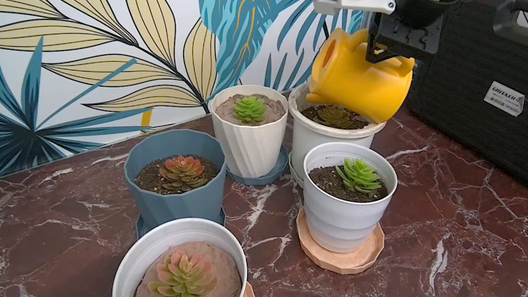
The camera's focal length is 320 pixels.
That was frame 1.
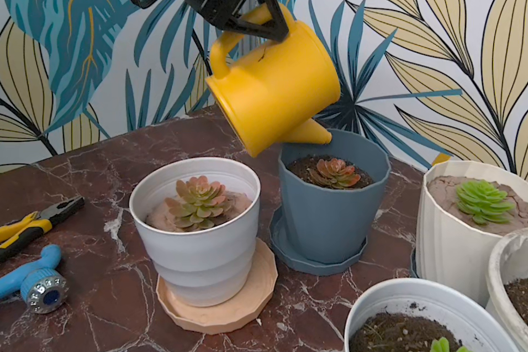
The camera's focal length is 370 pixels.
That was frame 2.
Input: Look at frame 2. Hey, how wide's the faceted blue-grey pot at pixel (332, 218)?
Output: Something like 117 mm.
